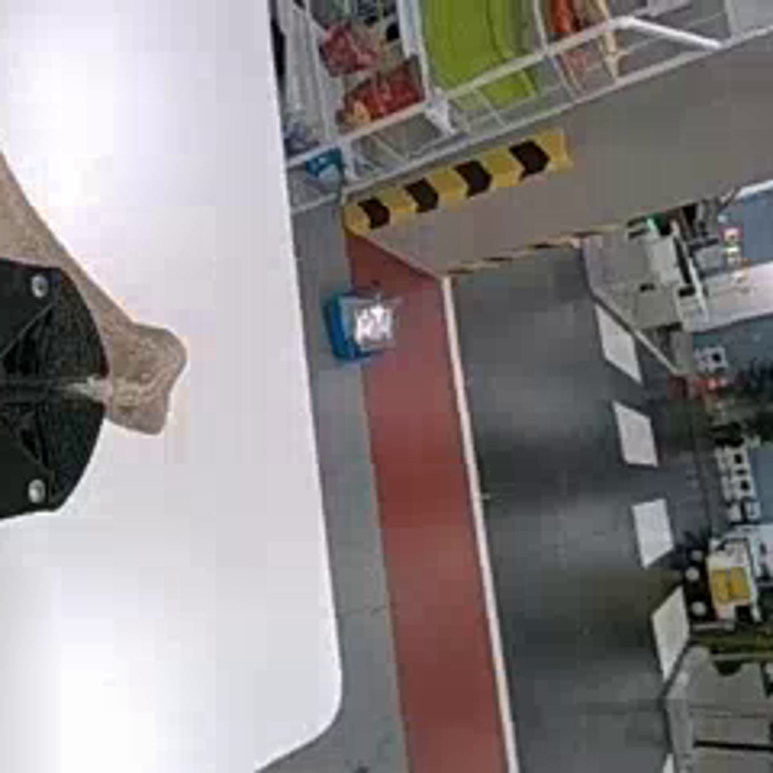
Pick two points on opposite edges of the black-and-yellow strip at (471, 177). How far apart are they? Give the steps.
Actual size: about 79.4 cm
Edge pixels: (344, 218), (565, 148)
Apparent size = sqrt((565 - 344)^2 + (218 - 148)^2) = 232 px
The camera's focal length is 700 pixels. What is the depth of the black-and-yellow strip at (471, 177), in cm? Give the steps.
Distance from the camera = focal length * actual size / apparent size = 700 * 79.4 / 232 = 239.6 cm
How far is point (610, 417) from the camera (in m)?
6.001
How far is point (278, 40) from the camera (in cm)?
216.6
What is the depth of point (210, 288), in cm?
56.8
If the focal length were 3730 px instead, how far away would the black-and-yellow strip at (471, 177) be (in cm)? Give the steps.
Distance from the camera = focal length * actual size / apparent size = 3730 * 79.4 / 232 = 1276.6 cm
